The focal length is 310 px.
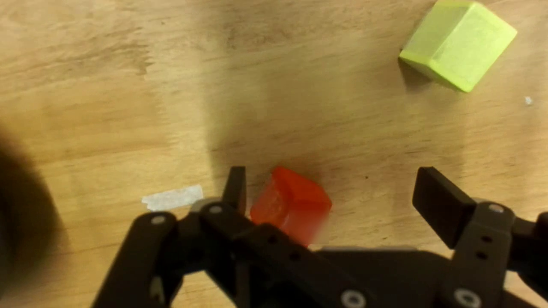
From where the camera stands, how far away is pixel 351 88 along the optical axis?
187mm

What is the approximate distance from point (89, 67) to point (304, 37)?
126mm

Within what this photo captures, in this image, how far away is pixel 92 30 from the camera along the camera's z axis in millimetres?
177

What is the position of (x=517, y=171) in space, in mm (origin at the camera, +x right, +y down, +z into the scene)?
(157, 11, 204)

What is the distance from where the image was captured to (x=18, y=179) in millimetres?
207

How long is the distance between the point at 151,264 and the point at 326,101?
0.450ft

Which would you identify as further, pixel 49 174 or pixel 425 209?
pixel 49 174

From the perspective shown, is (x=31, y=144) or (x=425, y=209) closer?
(x=425, y=209)

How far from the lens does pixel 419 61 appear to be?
0.163 metres

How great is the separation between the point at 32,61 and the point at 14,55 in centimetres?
1.0

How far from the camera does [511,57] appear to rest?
0.181 meters

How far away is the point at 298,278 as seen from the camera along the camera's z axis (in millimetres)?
75

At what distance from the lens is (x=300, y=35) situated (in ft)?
0.583

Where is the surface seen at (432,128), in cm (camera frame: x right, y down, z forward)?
(9.7, -1.6, 19.5)

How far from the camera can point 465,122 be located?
193mm

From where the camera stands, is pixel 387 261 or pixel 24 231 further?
pixel 24 231

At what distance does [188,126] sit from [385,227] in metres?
0.148

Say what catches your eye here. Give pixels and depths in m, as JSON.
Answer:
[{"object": "yellow block", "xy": [464, 46], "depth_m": 0.154}, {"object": "orange block", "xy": [301, 192], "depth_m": 0.172}]
